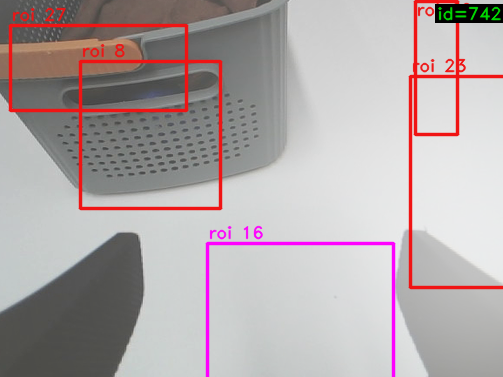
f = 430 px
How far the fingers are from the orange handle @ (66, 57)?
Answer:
23.5 cm.
